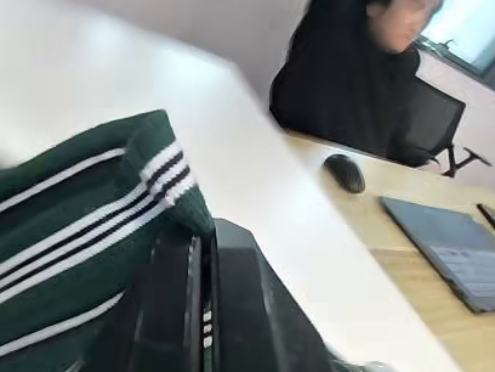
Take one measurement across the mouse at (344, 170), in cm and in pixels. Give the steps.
Real size ≈ 8.5 cm
Edge pixels: (332, 155), (362, 192)
Size in pixels = √((362 - 332)² + (192 - 155)²) = 48 px
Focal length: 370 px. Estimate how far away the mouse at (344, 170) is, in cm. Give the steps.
Depth = focal length × real size / size in pixels = 370 × 8.5 / 48 = 65.5 cm
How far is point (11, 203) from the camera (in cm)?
9.7
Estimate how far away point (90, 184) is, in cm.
9.2
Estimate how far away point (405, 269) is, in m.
0.522
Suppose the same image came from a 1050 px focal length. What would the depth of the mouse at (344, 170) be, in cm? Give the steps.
Depth = focal length × real size / size in pixels = 1050 × 8.5 / 48 = 185.9 cm
